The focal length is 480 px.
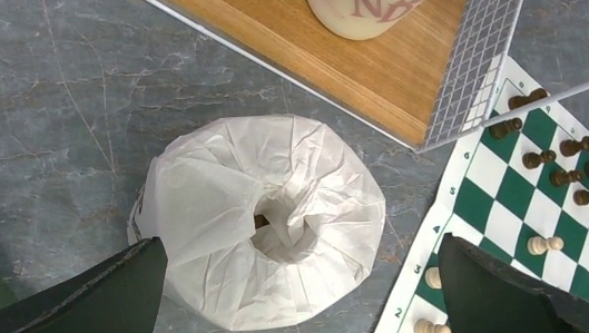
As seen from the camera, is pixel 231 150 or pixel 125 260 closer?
pixel 125 260

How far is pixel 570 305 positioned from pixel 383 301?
274 mm

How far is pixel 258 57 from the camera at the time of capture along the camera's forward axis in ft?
1.132

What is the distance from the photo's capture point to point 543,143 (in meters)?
0.445

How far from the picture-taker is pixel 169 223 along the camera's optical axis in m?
0.198

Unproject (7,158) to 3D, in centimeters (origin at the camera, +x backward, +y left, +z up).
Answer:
(-27.7, 16.4, 0.4)

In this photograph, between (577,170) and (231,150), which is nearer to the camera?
(231,150)

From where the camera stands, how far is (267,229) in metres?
0.242

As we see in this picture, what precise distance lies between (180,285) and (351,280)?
79 millimetres

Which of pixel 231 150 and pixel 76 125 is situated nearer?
pixel 231 150

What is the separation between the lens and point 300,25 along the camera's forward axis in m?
0.353

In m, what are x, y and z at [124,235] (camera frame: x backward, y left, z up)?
(-0.292, 0.103, -0.042)

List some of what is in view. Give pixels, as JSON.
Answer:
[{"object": "white wrapped toilet roll", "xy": [262, 216]}]

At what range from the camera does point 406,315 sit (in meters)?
0.354

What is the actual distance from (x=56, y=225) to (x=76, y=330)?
212mm

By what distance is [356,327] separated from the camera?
1.109 ft

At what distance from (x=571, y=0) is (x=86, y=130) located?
19.32 inches

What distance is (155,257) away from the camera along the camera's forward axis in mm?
137
